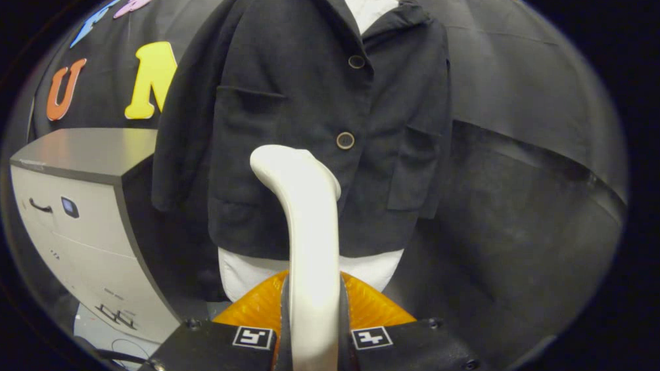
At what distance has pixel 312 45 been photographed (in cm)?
19.2

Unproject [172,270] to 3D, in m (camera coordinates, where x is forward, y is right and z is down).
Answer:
(0.357, -0.371, 0.232)

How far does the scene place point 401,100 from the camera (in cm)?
25.1

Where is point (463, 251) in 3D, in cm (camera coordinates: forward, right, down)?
(40.9, 32.4, 17.7)

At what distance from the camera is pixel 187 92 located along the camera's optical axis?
0.652 feet

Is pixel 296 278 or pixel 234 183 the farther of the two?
pixel 234 183

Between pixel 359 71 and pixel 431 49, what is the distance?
0.174m

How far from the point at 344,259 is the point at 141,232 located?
329 mm

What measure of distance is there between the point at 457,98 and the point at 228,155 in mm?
491

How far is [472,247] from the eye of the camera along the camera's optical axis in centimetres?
38.6

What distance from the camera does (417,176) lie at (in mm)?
285

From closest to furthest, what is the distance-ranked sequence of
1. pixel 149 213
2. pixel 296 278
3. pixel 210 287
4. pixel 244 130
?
pixel 296 278, pixel 244 130, pixel 149 213, pixel 210 287

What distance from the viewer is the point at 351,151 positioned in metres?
0.242

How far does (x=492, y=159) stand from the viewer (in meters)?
0.350

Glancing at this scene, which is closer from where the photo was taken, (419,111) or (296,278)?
(296,278)

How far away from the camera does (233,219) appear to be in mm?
226

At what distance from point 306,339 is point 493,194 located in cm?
45.8

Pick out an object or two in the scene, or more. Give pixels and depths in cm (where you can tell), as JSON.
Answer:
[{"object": "garment steamer", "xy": [306, 232], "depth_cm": 11.7}, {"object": "dark jacket", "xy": [299, 107], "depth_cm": 21.5}, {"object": "white shirt", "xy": [368, 5]}, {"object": "white hem", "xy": [381, 269], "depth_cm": 33.0}]
